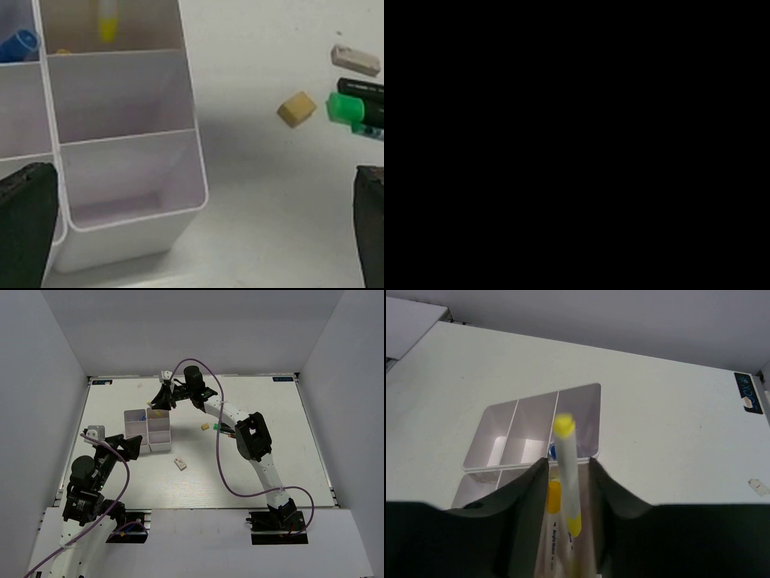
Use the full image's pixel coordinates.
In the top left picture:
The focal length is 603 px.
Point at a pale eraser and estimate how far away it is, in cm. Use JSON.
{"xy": [357, 58], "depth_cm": 64.5}
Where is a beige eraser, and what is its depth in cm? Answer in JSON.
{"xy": [295, 109], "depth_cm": 56.3}
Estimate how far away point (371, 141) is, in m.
0.592
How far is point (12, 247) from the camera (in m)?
0.119
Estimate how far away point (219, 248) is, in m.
0.460
